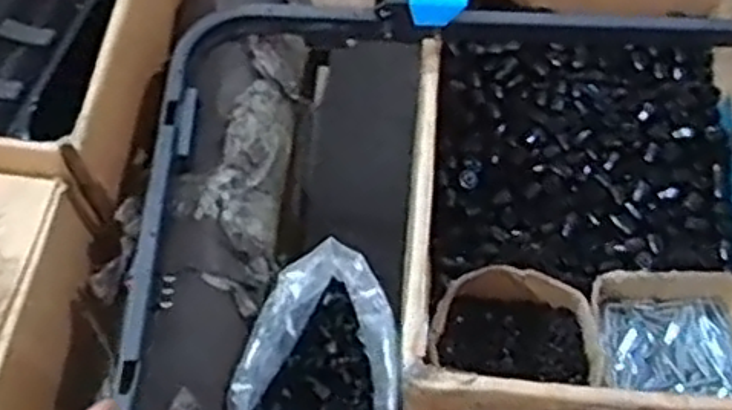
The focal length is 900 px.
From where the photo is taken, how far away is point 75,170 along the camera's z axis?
2.477 ft

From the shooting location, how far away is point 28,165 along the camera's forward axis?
74.6cm

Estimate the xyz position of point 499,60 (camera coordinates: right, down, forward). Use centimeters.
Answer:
(15.6, -16.8, 103.2)

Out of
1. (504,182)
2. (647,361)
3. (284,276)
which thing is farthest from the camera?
(504,182)

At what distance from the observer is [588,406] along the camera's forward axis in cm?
73.3

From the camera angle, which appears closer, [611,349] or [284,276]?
[284,276]

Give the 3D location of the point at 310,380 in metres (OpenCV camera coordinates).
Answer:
(-0.049, 0.158, 0.827)

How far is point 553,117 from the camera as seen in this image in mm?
1029

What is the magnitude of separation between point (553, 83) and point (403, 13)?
28.2 cm

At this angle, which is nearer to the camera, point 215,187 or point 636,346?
point 215,187

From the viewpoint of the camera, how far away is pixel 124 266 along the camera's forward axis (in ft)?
2.533

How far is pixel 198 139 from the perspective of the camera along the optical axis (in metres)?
0.813

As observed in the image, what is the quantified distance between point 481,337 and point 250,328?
0.793 feet

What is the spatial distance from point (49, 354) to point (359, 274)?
0.265 m

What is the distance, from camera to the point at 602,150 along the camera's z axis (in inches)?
39.05

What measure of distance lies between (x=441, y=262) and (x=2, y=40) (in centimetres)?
51.0

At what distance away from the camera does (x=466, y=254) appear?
946 mm

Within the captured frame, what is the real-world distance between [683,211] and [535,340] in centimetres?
21.5

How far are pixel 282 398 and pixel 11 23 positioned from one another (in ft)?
1.615

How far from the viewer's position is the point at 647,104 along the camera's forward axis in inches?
39.26

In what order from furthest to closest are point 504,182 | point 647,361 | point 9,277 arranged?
point 504,182, point 647,361, point 9,277

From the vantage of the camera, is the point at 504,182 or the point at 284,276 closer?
the point at 284,276

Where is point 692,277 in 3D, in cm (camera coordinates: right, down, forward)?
(32.1, 7.2, 86.4)
